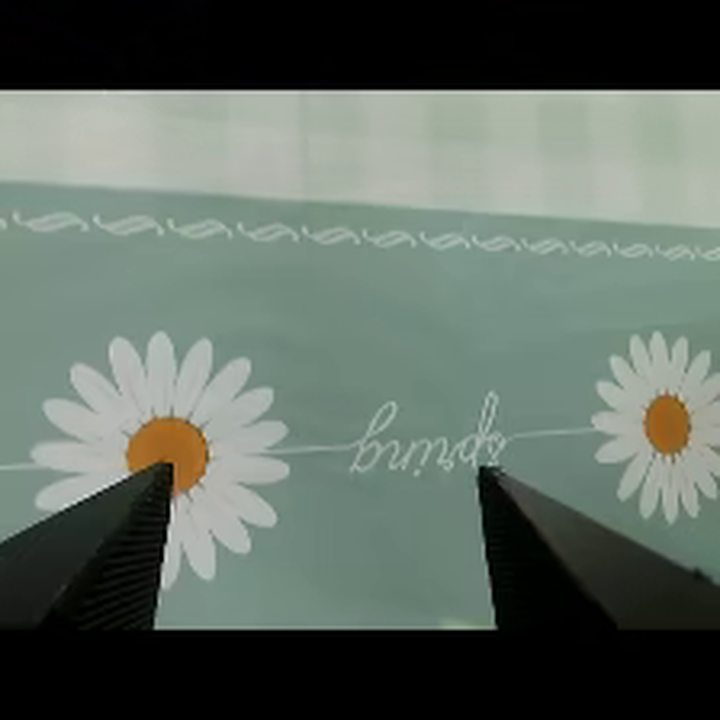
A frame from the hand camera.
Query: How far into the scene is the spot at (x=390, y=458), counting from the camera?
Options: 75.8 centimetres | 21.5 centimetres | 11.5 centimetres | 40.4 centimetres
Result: 40.4 centimetres
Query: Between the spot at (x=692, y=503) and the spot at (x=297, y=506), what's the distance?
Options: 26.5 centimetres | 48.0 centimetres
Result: 26.5 centimetres
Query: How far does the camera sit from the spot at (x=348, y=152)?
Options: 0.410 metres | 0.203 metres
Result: 0.410 metres
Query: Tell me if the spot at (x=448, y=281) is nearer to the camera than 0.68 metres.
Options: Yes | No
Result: Yes
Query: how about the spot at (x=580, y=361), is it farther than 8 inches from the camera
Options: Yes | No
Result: Yes
